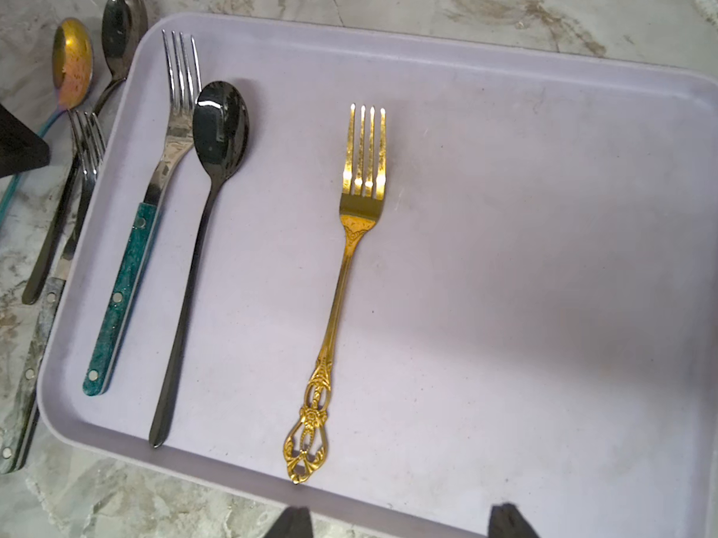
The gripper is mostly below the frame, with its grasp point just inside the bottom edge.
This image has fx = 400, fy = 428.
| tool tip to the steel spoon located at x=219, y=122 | 23.9 centimeters |
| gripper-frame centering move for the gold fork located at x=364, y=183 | left by 2.4 centimeters, then up by 4.0 centimeters |
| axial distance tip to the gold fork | 18.0 centimeters |
